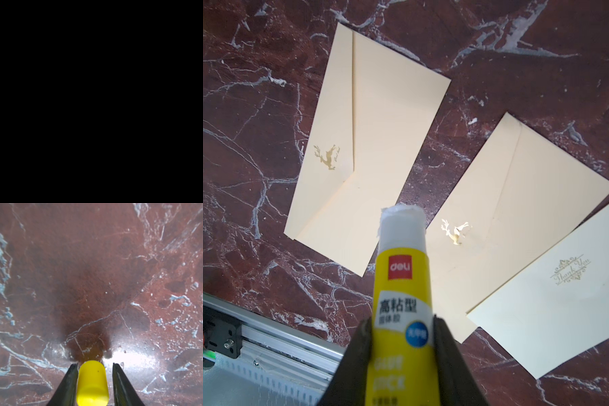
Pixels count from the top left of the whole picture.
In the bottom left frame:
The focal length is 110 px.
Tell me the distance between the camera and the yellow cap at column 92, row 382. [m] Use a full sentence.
The estimated depth of the yellow cap at column 92, row 382 from the camera is 0.085 meters.
